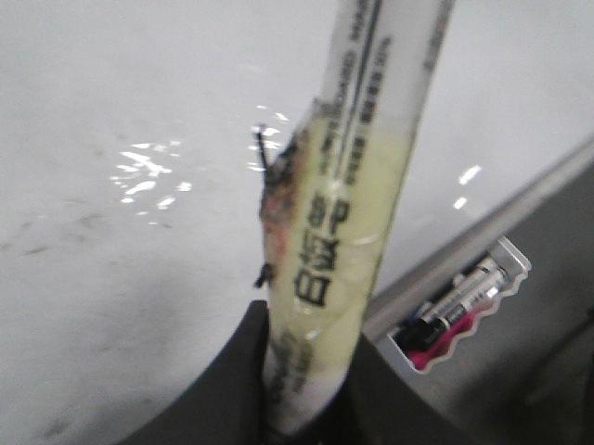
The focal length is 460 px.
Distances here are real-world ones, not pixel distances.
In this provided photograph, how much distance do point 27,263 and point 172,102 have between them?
0.070m

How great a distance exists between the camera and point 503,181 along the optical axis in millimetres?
301

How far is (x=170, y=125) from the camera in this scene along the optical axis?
16.4 centimetres

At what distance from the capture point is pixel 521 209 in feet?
1.031

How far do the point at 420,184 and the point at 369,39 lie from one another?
7.35 inches

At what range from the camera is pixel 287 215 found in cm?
8.7

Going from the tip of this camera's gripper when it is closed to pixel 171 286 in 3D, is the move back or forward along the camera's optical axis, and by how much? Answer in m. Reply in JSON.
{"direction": "forward", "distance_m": 0.052}

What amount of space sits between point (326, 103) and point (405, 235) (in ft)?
0.585

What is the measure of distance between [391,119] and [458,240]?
0.215 metres

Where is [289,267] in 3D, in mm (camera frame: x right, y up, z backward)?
(-2, -12, -88)

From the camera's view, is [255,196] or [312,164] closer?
[312,164]

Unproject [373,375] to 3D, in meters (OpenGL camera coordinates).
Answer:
(0.013, -0.030, -0.079)

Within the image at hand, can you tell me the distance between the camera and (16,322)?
5.51 inches

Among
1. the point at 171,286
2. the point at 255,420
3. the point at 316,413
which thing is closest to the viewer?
the point at 255,420

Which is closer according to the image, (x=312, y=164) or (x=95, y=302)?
(x=312, y=164)

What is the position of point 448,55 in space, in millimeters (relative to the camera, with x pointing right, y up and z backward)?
(83, 82, -253)

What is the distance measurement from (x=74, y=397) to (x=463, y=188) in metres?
0.223

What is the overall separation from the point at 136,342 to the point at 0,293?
46 mm

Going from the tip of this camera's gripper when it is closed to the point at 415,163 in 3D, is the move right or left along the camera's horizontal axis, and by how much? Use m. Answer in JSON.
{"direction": "right", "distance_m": 0.064}

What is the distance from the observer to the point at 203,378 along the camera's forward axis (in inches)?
3.05

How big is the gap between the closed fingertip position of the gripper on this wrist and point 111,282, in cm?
7.4

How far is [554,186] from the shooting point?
13.81 inches

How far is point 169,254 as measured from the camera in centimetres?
16.7

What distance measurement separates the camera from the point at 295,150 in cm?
8.6

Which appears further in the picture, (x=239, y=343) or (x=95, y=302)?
(x=95, y=302)

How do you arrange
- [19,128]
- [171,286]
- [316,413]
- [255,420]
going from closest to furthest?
[255,420], [316,413], [19,128], [171,286]

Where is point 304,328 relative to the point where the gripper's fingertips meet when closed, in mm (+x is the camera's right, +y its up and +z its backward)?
(2, 8, 26)
